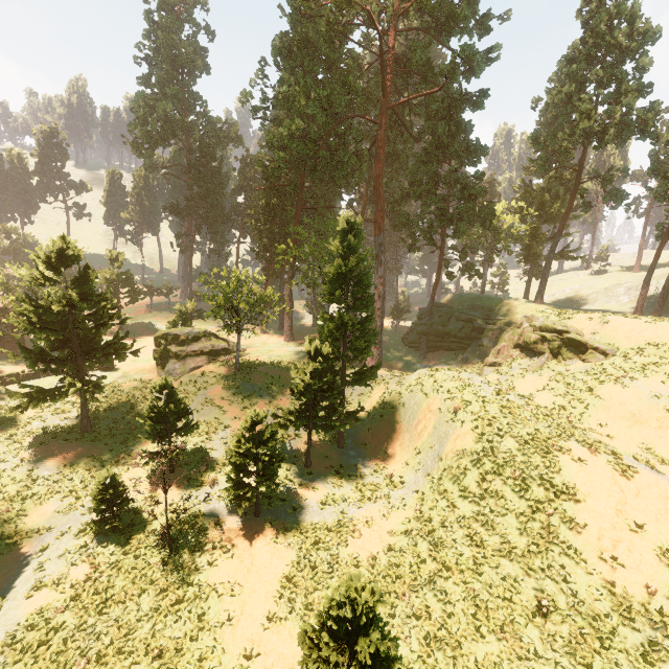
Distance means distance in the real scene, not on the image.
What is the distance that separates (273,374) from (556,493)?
24437 mm

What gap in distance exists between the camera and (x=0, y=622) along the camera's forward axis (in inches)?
511

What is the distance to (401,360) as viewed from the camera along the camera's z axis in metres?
43.1

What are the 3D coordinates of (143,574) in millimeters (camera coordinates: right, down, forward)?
(-8283, 10416, 14523)

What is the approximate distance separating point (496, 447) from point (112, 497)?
1967cm

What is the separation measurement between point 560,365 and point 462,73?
93.6ft

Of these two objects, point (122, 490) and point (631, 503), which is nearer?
point (631, 503)

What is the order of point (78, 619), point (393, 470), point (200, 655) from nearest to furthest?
point (200, 655) < point (78, 619) < point (393, 470)

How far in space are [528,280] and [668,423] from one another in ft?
116

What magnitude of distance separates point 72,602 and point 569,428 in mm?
24431

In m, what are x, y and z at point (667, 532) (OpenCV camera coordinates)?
(12.82, 7.63, 12.88)

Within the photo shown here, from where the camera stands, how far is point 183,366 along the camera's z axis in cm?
3456

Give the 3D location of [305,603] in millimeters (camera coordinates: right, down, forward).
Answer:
(-1168, 10932, 13586)

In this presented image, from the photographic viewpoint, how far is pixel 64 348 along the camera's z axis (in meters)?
23.5

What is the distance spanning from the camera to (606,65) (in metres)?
30.4

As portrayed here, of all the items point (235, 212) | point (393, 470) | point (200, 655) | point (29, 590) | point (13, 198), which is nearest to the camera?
point (200, 655)

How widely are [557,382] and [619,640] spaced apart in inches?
651

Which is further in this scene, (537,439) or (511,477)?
(537,439)

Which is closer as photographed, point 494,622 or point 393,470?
point 494,622

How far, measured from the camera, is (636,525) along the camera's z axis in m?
13.4

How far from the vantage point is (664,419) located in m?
19.3

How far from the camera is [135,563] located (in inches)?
591

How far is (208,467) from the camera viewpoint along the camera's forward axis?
2122 cm
